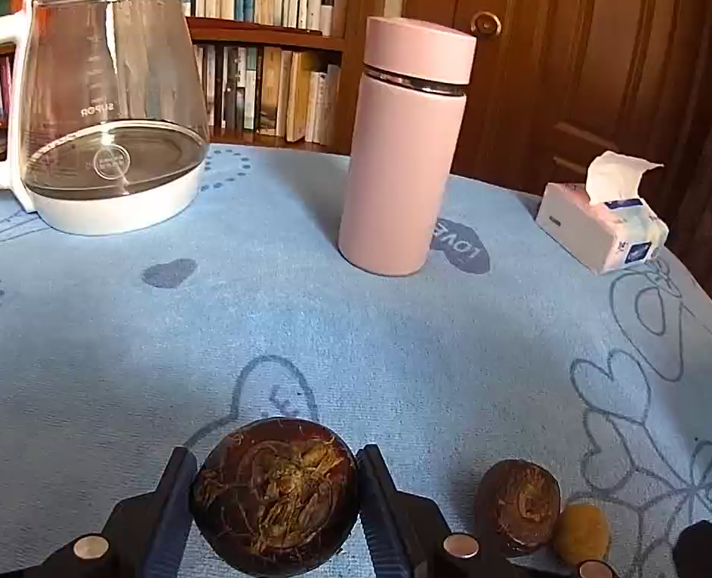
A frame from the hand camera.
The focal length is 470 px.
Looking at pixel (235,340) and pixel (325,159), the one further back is pixel (325,159).
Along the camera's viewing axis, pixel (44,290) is 224 mm out.
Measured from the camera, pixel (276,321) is 246 mm away.
